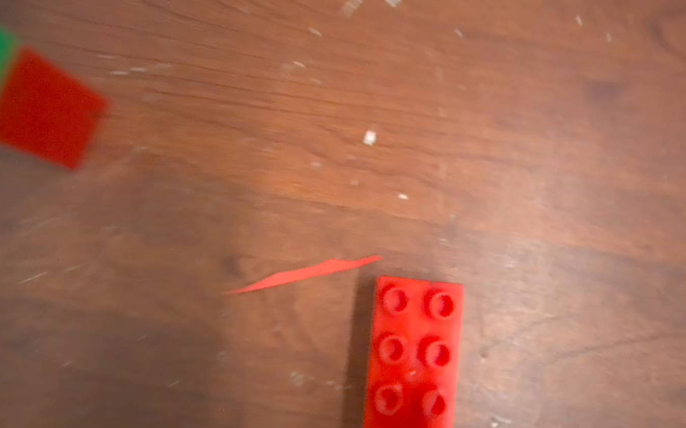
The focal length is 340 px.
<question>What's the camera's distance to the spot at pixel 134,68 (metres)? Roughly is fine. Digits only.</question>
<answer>0.17</answer>
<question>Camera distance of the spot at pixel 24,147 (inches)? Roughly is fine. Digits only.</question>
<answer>5</answer>
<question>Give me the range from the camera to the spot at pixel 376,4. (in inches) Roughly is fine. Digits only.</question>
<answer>6</answer>
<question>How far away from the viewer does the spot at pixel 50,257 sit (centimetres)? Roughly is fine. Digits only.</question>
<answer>16</answer>
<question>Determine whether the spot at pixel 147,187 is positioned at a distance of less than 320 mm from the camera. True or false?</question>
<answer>True</answer>
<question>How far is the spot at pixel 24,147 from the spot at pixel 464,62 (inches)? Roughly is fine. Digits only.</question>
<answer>7</answer>
